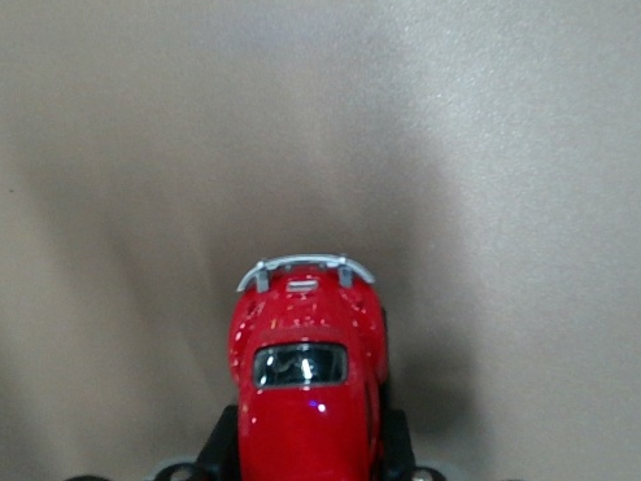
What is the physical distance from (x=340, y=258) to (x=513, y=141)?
6.1 centimetres

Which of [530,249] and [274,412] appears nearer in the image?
[274,412]

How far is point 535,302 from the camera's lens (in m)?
0.150

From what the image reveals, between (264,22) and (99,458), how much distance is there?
0.504ft

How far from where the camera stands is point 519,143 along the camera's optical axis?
143 millimetres

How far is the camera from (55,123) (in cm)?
15.9

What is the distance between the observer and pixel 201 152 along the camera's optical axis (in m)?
0.155

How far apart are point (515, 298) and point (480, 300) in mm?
11

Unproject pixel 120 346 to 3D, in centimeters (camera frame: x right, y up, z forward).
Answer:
(-6.6, -3.5, 16.8)

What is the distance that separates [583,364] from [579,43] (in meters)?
0.096

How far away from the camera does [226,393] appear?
166mm

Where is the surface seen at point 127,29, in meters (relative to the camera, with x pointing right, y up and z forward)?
(-0.056, 0.062, 0.151)

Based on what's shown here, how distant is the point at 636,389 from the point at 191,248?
14.7 centimetres

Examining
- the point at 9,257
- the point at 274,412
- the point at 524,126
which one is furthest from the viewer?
the point at 9,257

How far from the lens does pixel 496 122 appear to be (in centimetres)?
14.3

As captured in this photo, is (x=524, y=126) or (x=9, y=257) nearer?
(x=524, y=126)

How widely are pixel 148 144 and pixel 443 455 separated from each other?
0.447ft

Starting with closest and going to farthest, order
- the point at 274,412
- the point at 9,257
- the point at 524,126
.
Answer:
the point at 274,412, the point at 524,126, the point at 9,257

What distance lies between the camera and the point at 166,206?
0.159 metres

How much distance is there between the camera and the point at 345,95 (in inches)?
5.79

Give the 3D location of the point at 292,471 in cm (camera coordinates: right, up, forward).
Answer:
(-0.7, -5.6, 12.0)

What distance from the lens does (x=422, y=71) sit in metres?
0.144

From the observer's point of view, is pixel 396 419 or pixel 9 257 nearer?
pixel 396 419
